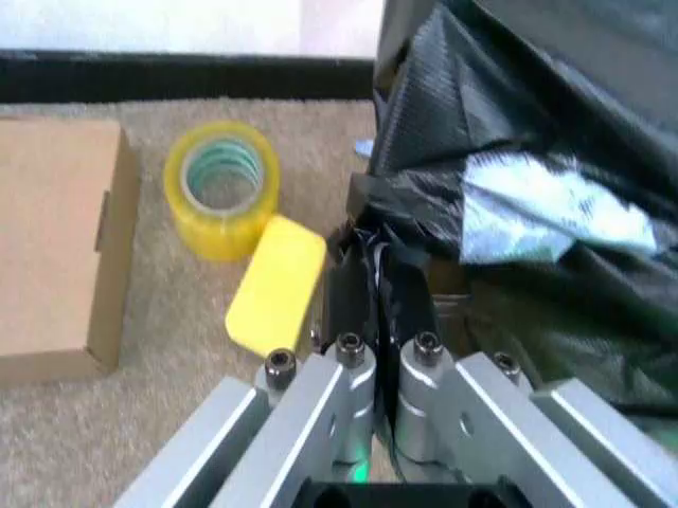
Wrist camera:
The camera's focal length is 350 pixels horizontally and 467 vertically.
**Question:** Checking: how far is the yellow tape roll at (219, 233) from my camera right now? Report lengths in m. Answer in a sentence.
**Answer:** The yellow tape roll at (219, 233) sits about 0.352 m away.

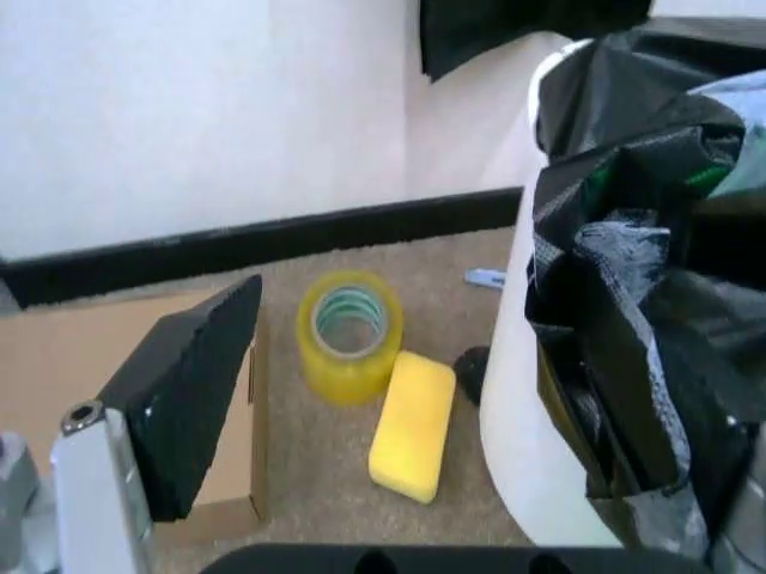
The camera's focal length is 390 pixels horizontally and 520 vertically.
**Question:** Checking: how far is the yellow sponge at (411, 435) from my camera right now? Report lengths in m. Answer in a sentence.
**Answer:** The yellow sponge at (411, 435) sits about 0.387 m away.

